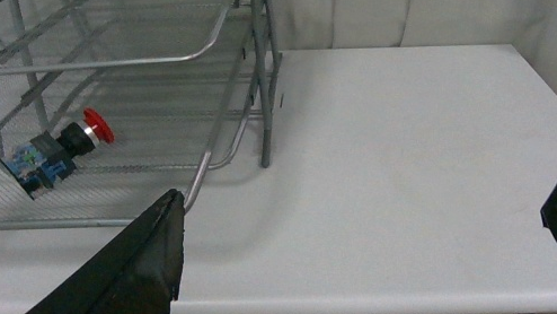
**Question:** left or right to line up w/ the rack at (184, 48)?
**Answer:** Left

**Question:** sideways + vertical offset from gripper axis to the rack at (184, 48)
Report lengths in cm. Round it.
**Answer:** 12cm left, 10cm down

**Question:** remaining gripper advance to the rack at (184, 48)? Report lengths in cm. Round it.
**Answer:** Roughly 29cm

